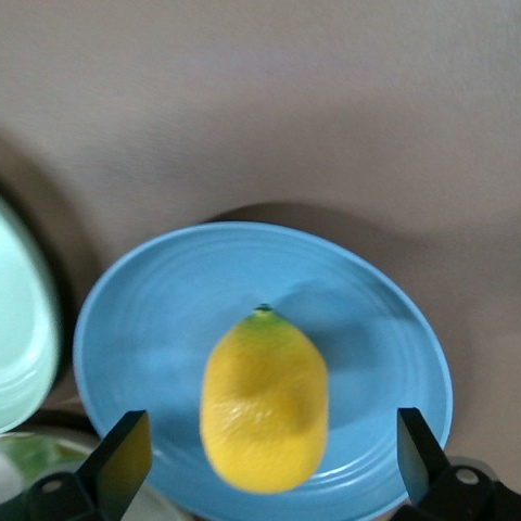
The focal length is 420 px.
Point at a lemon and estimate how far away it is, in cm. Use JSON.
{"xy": [264, 401], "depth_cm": 17.4}
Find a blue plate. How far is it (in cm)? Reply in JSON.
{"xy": [159, 312], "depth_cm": 22.6}
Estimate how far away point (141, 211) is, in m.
0.222
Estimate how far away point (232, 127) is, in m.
0.199
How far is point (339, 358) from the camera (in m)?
0.225
